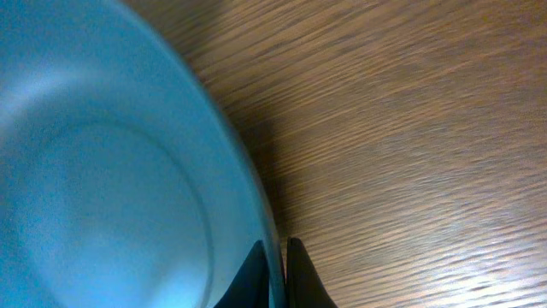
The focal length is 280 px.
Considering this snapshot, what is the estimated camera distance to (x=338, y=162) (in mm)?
113

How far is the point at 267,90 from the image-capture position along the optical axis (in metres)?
0.119

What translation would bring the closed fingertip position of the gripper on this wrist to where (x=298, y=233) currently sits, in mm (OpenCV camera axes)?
(12, -1, 22)

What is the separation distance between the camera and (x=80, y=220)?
132mm

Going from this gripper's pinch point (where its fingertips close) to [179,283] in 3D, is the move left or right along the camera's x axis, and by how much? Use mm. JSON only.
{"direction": "left", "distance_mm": 40}

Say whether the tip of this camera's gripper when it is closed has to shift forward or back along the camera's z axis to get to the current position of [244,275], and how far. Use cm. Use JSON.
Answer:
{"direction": "back", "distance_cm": 2.6}

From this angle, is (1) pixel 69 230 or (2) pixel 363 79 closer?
(2) pixel 363 79

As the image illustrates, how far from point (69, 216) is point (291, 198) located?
10.8 cm

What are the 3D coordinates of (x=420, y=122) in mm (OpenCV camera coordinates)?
(58, -12, 106)

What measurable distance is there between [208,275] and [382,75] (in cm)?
10.9

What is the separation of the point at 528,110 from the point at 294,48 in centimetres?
8.9

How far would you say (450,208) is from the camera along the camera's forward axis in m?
0.104

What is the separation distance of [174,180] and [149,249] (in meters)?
0.034

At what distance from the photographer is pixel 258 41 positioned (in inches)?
4.69

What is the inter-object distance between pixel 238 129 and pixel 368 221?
66 mm

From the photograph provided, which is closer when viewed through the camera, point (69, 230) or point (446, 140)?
point (446, 140)

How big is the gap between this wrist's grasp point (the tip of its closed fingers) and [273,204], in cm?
2.7

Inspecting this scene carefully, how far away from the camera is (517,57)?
0.099 metres

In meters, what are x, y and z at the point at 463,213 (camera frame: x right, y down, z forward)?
(0.072, 0.023, 0.103)

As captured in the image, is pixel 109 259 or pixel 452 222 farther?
pixel 109 259

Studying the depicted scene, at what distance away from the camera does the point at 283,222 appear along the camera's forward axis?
118 millimetres

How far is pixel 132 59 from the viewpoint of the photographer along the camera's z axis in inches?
4.42

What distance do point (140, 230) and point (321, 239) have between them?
0.080 meters

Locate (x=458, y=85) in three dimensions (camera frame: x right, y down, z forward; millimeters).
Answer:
(70, -25, 103)

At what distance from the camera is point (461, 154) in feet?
0.338
